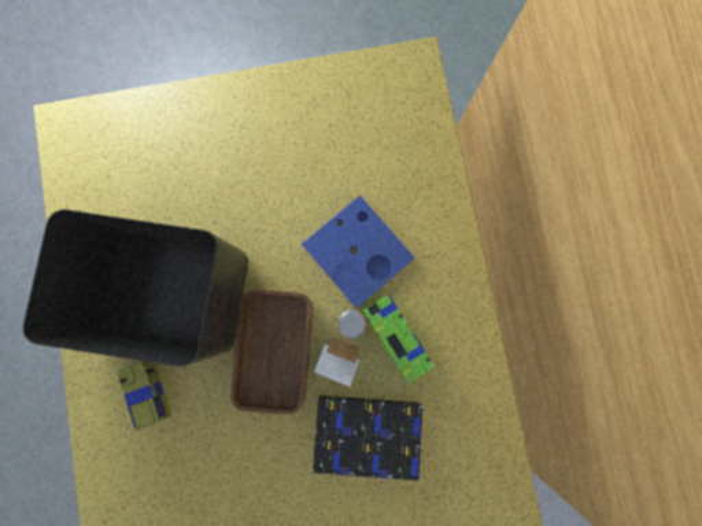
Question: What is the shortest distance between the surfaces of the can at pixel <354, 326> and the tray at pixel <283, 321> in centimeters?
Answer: 6.1

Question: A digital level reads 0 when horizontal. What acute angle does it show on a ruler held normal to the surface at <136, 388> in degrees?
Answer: 90

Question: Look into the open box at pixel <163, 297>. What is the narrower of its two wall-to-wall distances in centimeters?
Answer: 22.8

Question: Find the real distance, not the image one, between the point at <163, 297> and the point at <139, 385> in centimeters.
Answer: 18.8

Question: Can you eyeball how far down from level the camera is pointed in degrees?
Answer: 84

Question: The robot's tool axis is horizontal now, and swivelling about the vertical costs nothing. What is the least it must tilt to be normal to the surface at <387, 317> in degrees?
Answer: 90

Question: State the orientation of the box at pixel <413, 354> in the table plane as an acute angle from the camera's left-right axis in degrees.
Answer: 58

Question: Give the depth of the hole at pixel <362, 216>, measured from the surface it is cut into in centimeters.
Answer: 1.7

